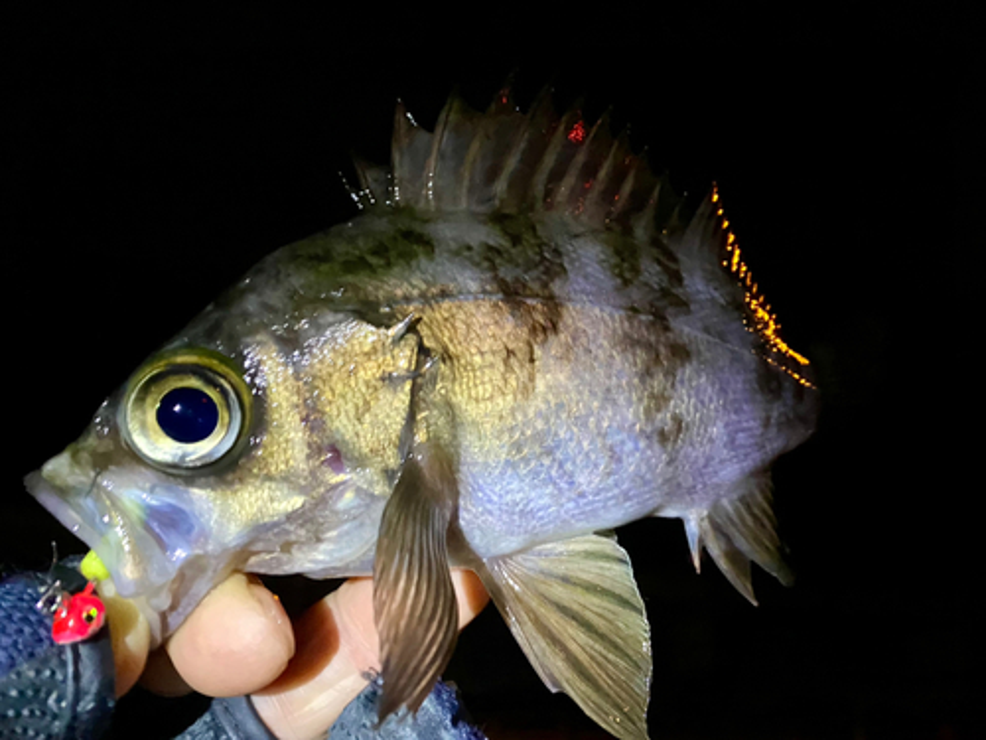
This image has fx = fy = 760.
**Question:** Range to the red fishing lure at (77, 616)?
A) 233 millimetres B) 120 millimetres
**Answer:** B

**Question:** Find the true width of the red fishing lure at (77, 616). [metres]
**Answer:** 0.008 metres

